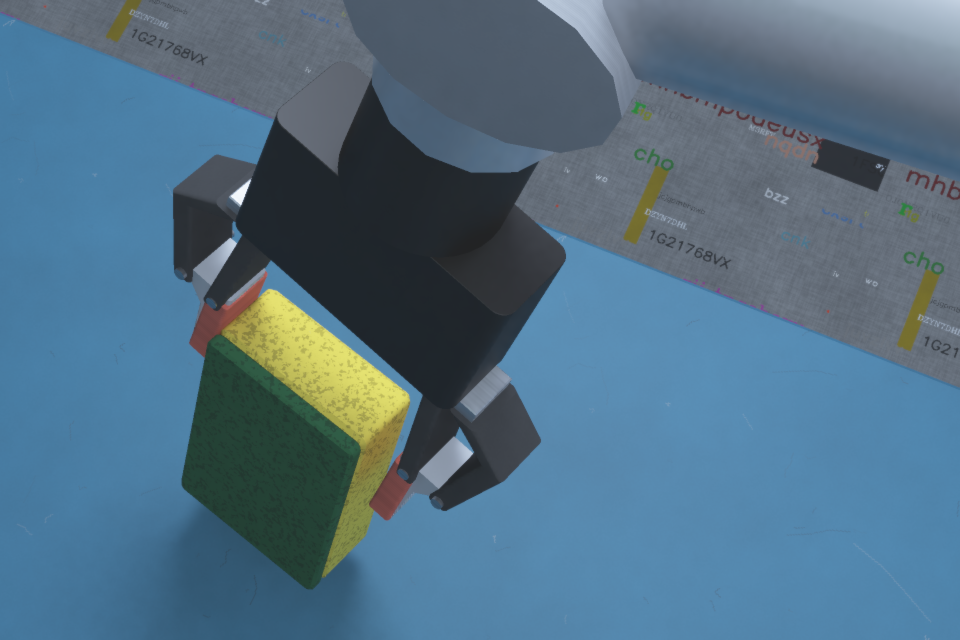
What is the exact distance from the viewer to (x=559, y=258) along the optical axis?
683 mm

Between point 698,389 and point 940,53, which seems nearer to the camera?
point 940,53

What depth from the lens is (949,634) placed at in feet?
2.862

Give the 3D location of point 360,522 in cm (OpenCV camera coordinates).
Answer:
(-4.5, 7.6, 84.5)

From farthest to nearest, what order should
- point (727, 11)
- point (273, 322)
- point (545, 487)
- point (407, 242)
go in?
point (545, 487)
point (273, 322)
point (407, 242)
point (727, 11)

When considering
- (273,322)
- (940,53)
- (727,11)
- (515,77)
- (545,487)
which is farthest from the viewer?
(545,487)

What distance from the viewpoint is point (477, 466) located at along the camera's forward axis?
738mm

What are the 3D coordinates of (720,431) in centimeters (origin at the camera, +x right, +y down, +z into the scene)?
(9.6, 4.5, 90.6)

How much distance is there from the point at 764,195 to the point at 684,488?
1.062 meters

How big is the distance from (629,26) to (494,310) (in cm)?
15.0

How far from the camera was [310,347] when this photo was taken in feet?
2.594

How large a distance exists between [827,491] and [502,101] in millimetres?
366

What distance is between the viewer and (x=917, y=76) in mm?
487

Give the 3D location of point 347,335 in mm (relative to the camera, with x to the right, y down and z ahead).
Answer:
(-54, 6, 920)

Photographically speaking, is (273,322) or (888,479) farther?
(888,479)

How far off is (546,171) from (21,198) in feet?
3.366

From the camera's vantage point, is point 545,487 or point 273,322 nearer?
point 273,322

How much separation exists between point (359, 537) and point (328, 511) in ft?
0.192

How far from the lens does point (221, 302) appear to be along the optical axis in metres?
0.772

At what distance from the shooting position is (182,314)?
923 mm

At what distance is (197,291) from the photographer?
2.569 ft

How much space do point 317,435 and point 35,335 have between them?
0.192 meters

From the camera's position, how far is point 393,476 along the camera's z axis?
77.3 cm
